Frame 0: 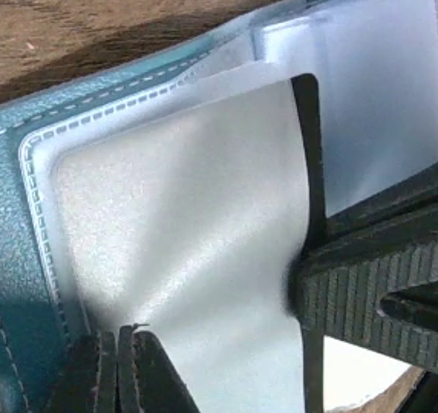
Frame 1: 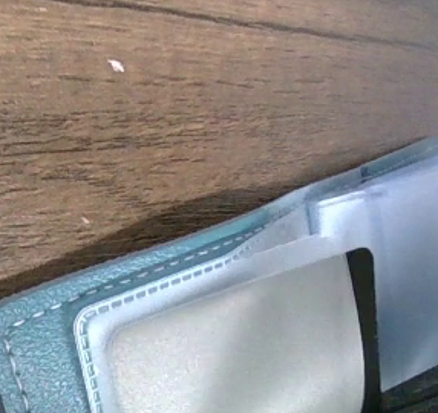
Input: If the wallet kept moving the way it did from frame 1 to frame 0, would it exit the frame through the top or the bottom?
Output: the top
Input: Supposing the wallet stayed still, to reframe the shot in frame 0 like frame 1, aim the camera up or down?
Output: up
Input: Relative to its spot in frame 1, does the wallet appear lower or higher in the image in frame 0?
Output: higher
